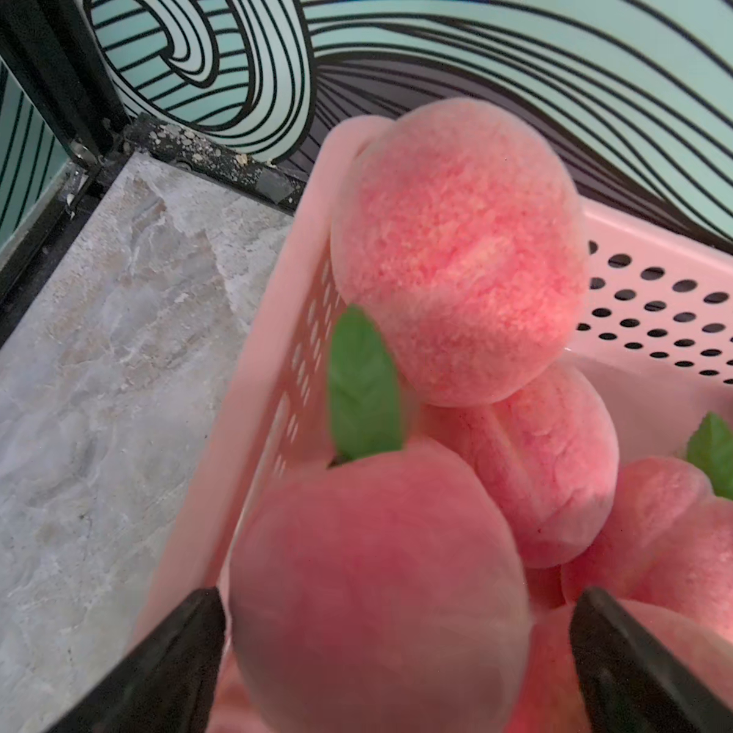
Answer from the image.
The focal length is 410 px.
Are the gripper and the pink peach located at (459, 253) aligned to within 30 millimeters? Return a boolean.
false
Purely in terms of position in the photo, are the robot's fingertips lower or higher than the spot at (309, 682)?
higher
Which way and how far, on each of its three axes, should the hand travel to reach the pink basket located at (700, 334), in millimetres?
141 millimeters to the right, 18 millimeters up, 113 millimeters forward
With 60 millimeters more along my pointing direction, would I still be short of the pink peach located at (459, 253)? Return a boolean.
false
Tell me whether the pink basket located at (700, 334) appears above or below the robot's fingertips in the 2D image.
above
